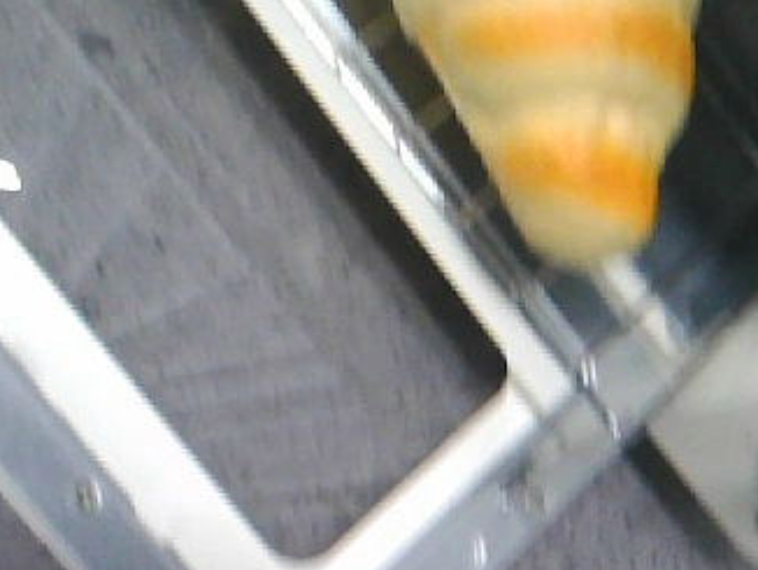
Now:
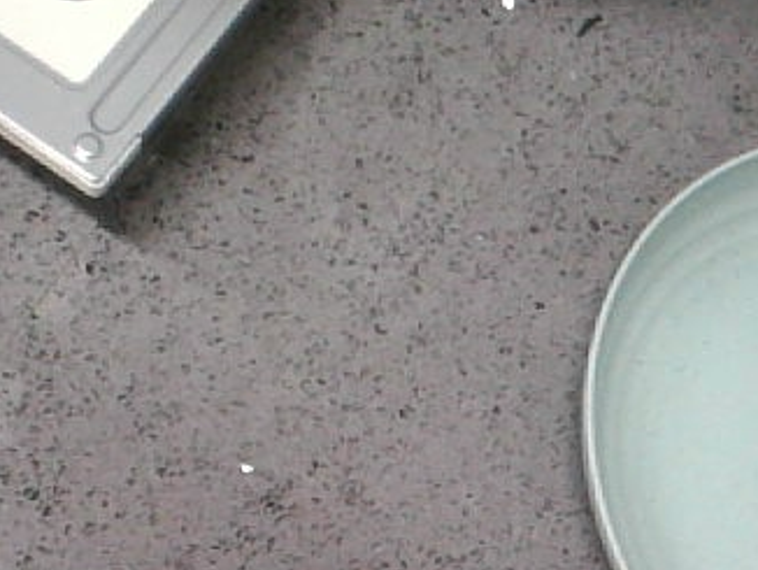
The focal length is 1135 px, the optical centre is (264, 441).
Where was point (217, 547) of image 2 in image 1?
out of view
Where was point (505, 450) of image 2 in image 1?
out of view
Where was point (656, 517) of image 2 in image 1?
out of view
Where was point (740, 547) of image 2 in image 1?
out of view
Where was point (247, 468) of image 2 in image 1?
out of view
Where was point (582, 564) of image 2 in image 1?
out of view
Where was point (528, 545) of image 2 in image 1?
out of view
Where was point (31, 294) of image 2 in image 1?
out of view
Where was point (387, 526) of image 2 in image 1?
out of view
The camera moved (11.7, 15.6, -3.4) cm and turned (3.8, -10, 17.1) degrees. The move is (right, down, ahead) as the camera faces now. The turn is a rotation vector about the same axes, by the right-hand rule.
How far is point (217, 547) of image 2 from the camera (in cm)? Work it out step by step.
Same point in image 1: out of view, so can't triangulate
Estimated depth ~ 30.3 cm
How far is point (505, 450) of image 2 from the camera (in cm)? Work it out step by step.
Same point in image 1: out of view, so can't triangulate
Estimated depth ~ 32.5 cm
